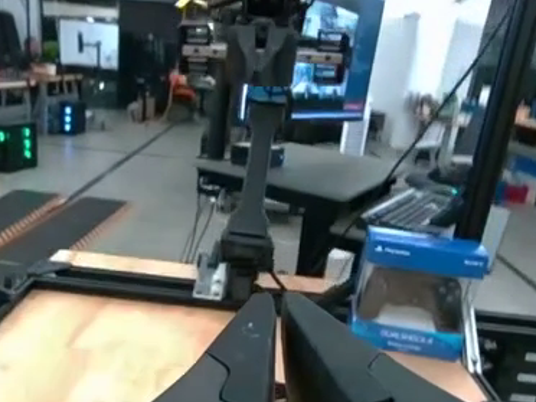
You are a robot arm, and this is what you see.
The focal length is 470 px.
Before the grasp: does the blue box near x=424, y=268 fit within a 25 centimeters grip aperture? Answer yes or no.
yes
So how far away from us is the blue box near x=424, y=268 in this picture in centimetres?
69.0
